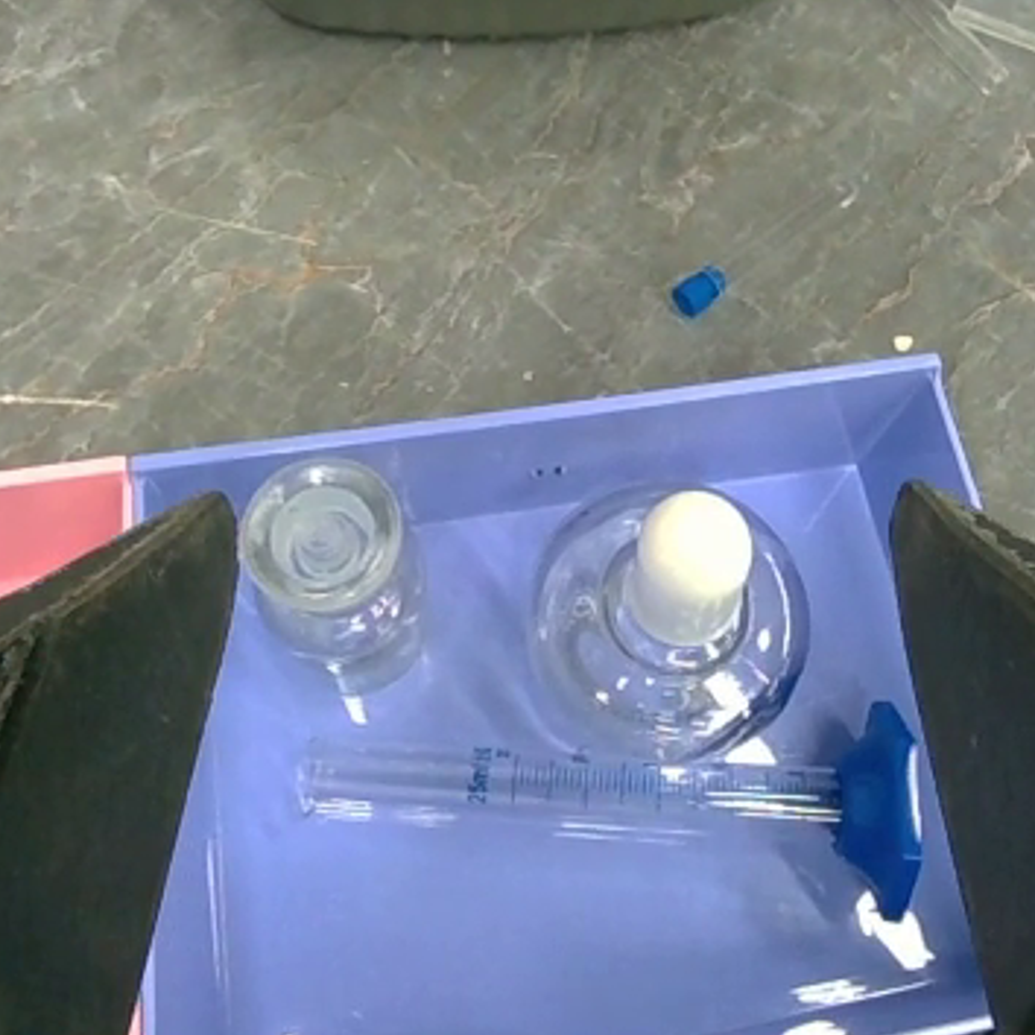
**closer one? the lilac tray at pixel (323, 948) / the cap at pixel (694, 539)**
cap

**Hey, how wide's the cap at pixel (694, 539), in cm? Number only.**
2.5

